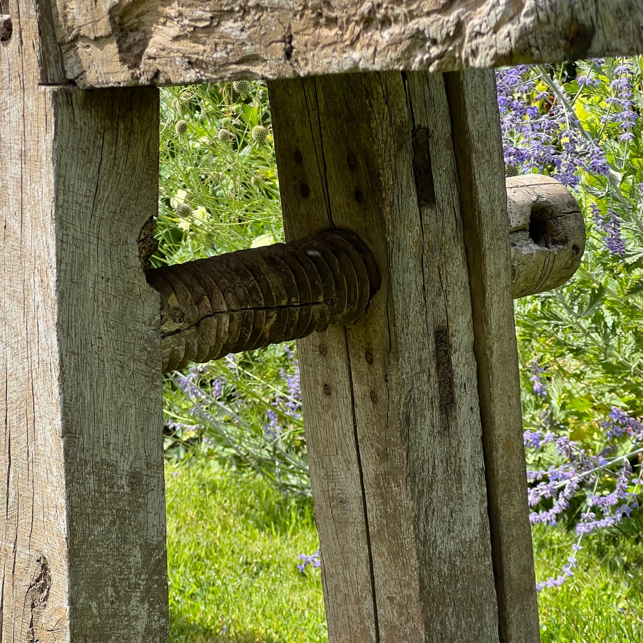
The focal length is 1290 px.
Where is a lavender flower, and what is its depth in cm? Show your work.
Location: (609, 229)
Edges: (595, 203), (622, 256)
Size in the image = √((622 - 595)² + (256 - 203)²) = 59 px
True size ≈ 6.7 cm
Depth = focal length · true size / size in the image = 1290 · 6.7 / 59 = 146.5 cm
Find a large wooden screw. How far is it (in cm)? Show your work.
Location: (335, 277)
Edges: (161, 316), (582, 225)
Size in the image = √((582 - 161)² + (316 - 225)²) = 431 px
True size ≈ 32.6 cm
Depth = focal length · true size / size in the image = 1290 · 32.6 / 431 = 97.6 cm
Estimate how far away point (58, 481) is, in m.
0.865
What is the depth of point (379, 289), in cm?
99.7
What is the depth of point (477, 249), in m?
1.042
